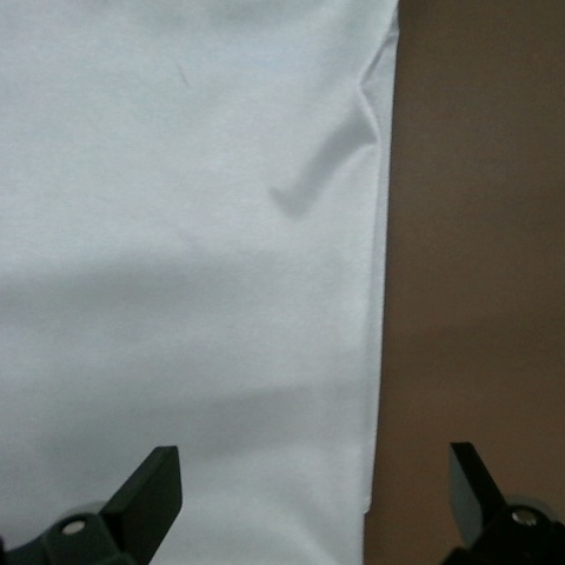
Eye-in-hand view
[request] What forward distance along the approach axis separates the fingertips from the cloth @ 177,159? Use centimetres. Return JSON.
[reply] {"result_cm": 9.1}
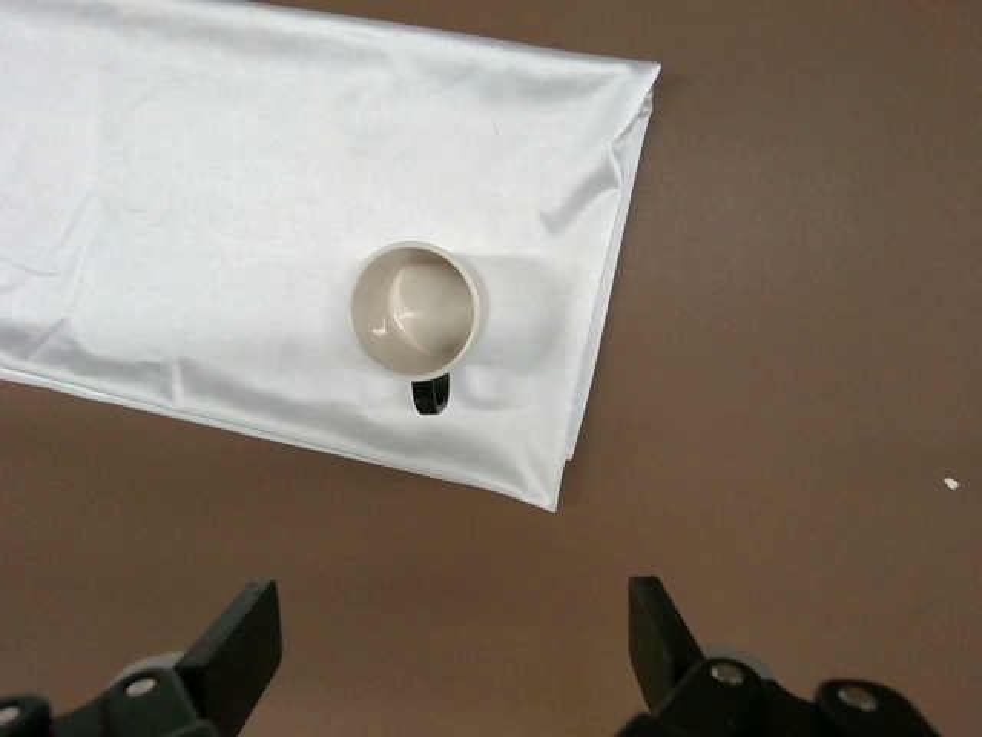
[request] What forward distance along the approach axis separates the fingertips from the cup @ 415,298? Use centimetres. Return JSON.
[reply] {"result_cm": 33.8}
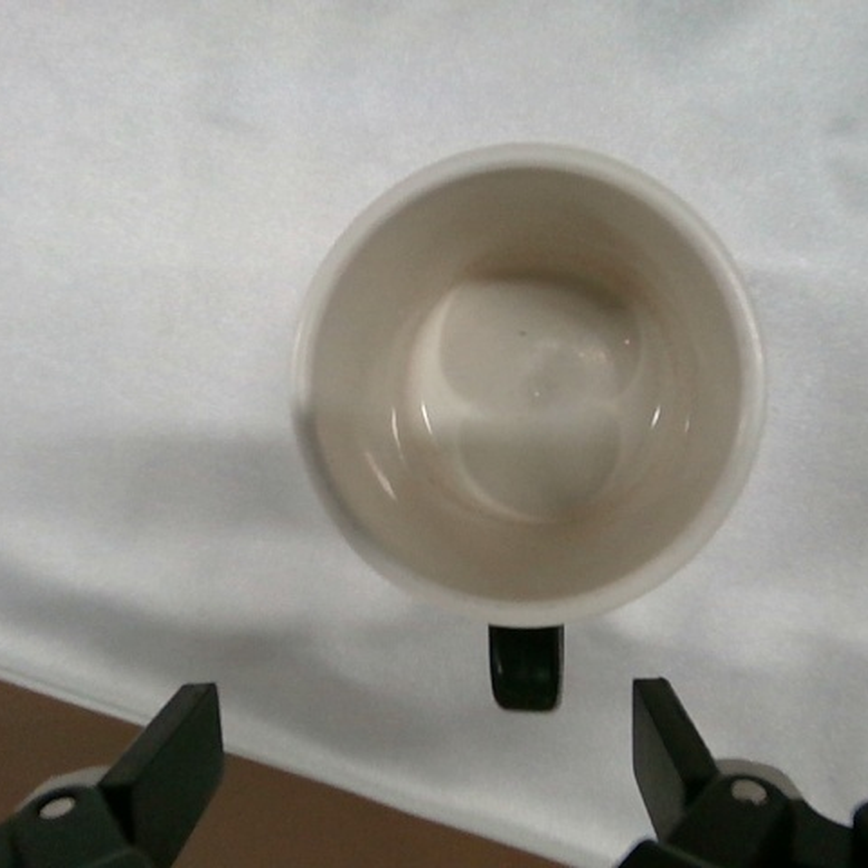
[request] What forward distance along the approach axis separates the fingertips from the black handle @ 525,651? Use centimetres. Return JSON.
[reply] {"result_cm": 0.7}
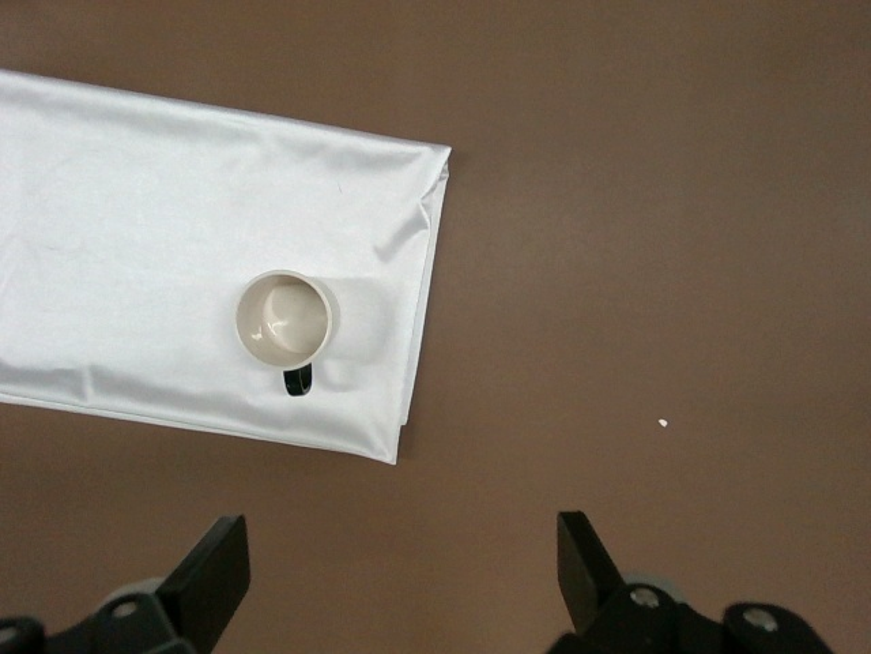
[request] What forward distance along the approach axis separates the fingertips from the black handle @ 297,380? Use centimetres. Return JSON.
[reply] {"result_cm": 36.8}
